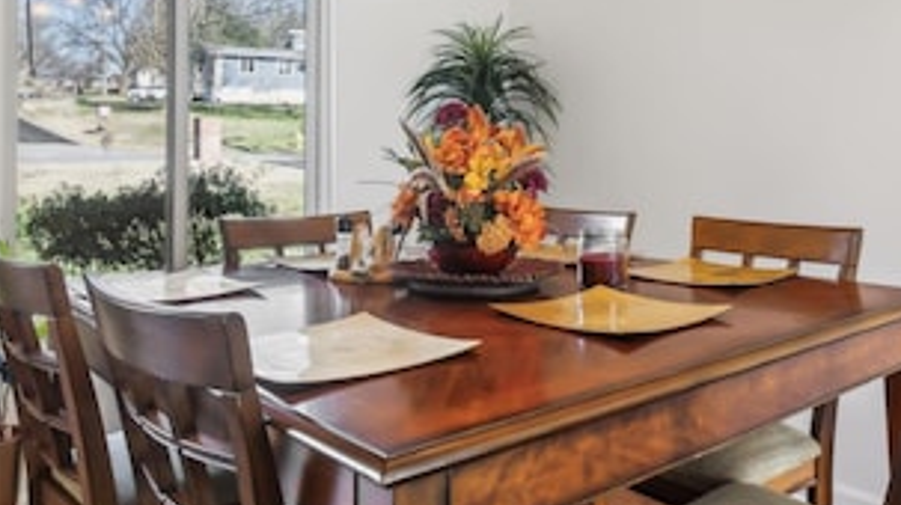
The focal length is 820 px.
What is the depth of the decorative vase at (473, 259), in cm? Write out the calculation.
Edge pixels: (429, 258), (515, 261)
True size ≈ 17.8 cm
Apparent size = √((515 − 429)² + (261 − 258)²) = 86 px
Depth = focal length × true size / apparent size = 820 × 17.8 / 86 = 169.7 cm
